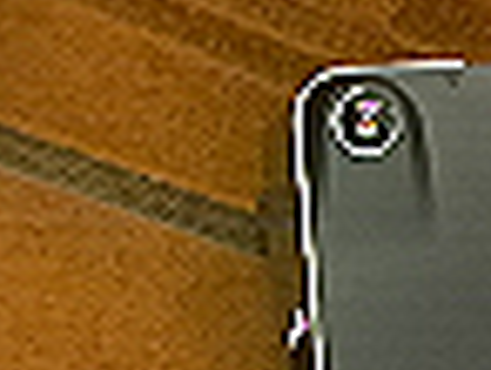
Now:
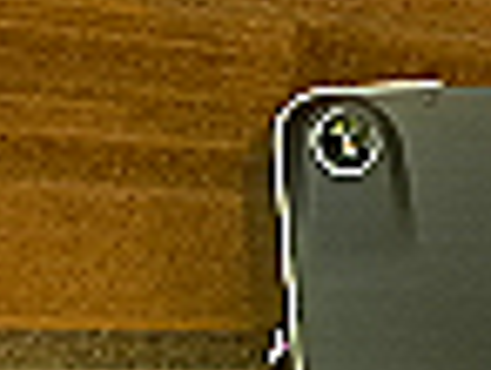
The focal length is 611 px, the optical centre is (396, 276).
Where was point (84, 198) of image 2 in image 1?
[174, 56]
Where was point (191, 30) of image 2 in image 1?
out of view
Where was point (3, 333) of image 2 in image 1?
[64, 150]
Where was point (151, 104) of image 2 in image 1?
out of view
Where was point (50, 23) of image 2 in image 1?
out of view
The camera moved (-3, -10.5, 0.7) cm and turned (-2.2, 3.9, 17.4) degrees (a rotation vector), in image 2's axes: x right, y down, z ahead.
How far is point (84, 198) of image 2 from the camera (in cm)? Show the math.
In image 1: (174, 56)
Lens distortion: small
Corrected for the turn = (174, 56) rotated by (2.2, -3.9, -17.4) degrees = (61, 109)
Parallax in y = 109 - 198 = -89 px
Pixels from centre = 109 - 276 = -167 px
Depth = (focal length × move down - pixels from centre × move ahead) / parallax = (611 × (-10.5) - (-167) × 0.7) / (-89) = (-6415.5 - (-116.9)) / (-89) = -6298.6 / (-89) = 70.8 cm
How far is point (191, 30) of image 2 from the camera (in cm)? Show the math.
In image 1: out of view, so can't triangulate
Depth ≈ 76.4 cm
